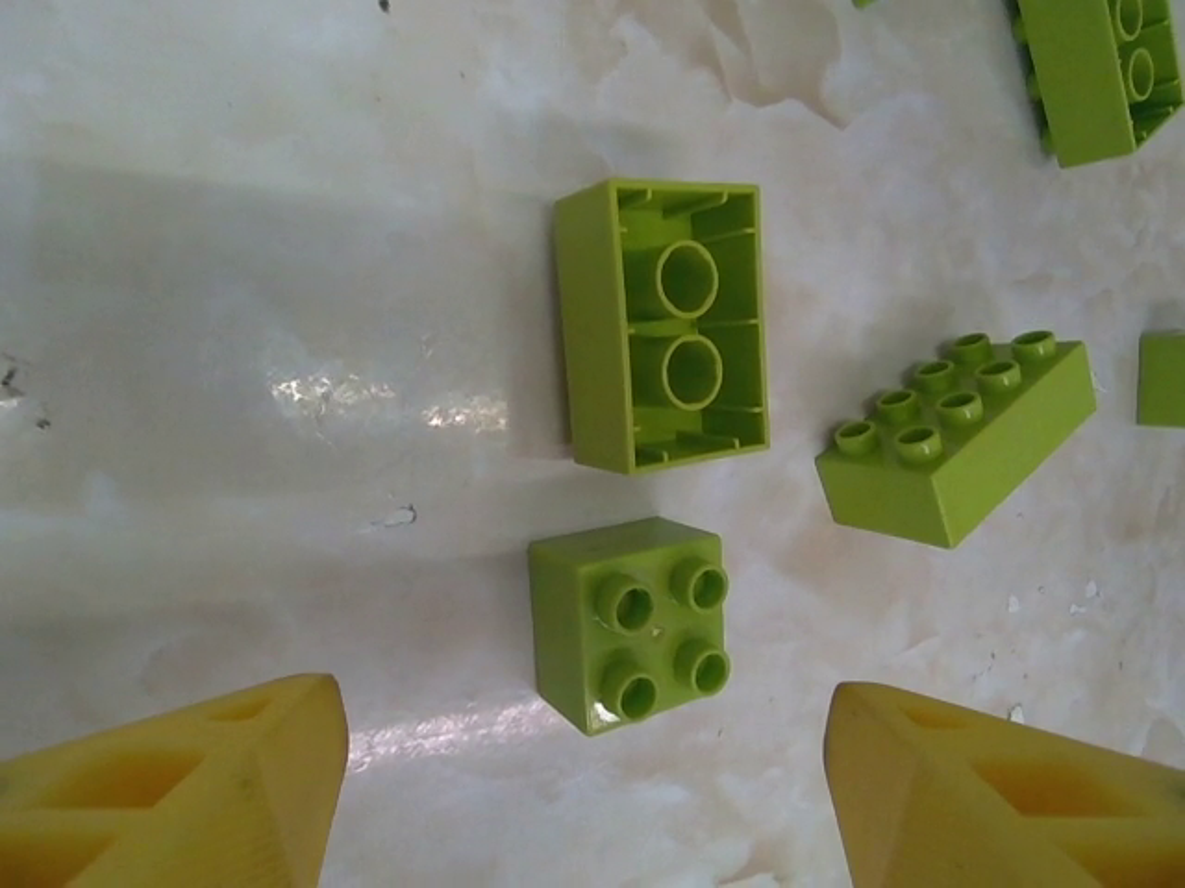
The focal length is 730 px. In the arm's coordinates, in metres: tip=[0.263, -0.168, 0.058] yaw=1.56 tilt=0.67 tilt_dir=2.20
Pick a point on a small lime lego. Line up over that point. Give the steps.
Small lime lego: pixel (626, 620)
Spot straight below the gripper: (451, 621)
Offset right in the picture ≈ 0.023 m
Offset up in the picture ≈ 0.002 m
Picture right, in the arm's axes = (cos(yaw), sin(yaw)) = (cos(1.56), sin(1.56)) = (0.011, 1.000)
Picture up, in the arm's axes = (-sin(yaw), cos(yaw)) = (-1.000, 0.011)
Move = offset right × picture right + offset up × picture up = 0.023 × (0.011, 1.000) + 0.002 × (-1.000, 0.011) = (-0.002, 0.023) m
Goal = tip + move = (0.263, -0.168) + (-0.002, 0.023) = (0.261, -0.145) m
Length of the move = √((-0.002)² + 0.023²) = 0.023 m
Lined up already (within 0.02 m)? 0.023 ≥ 0.02, so no
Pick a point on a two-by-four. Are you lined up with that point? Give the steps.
Two-by-four: pixel (954, 435)
Spot straight below the gripper: (451, 621)
Offset right in the picture ≈ 0.104 m
Offset up in the picture ≈ 0.033 m
Picture right, in the arm's axes = (cos(yaw), sin(yaw)) = (cos(1.56), sin(1.56)) = (0.011, 1.000)
Picture up, in the arm's axes = (-sin(yaw), cos(yaw)) = (-1.000, 0.011)
Move = offset right × picture right + offset up × picture up = 0.104 × (0.011, 1.000) + 0.033 × (-1.000, 0.011) = (-0.032, 0.104) m
Goal = tip + move = (0.263, -0.168) + (-0.032, 0.104) = (0.231, -0.064) m
Length of the move = √((-0.032)² + 0.104²) = 0.109 m
Lined up (within 0.02 m)? 0.109 ≥ 0.02, so no
